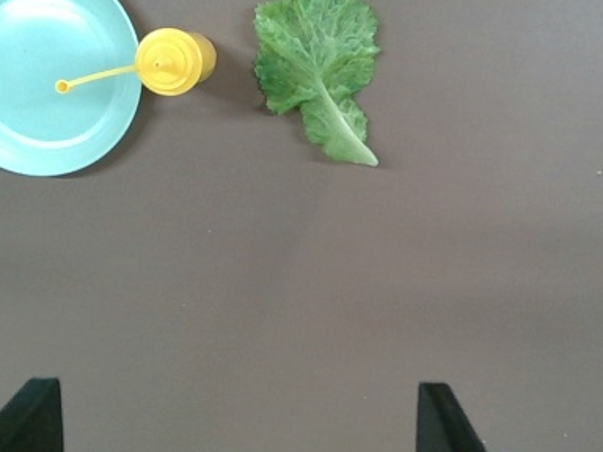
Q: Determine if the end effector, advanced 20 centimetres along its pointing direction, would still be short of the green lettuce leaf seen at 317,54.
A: Yes.
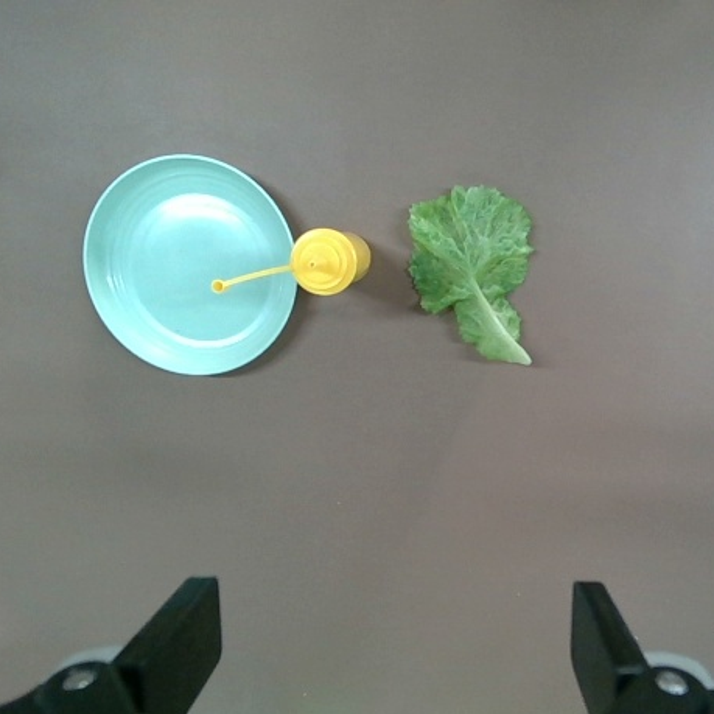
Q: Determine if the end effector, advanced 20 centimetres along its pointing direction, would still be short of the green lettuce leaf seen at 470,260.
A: Yes.
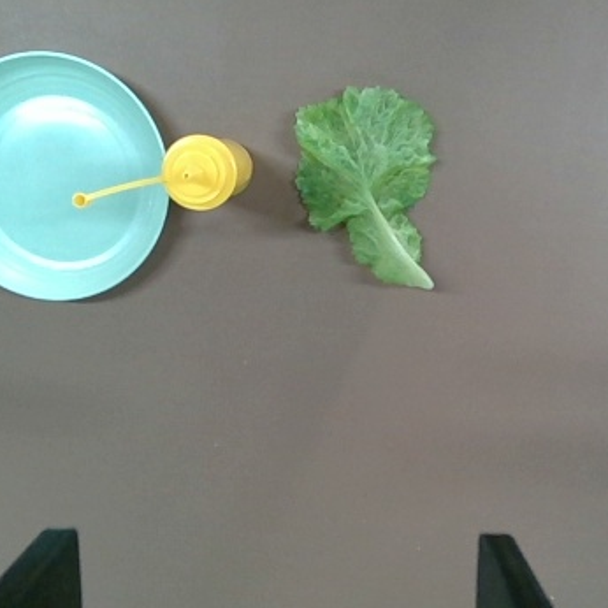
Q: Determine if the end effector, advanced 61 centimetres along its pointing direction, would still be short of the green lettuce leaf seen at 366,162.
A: No.
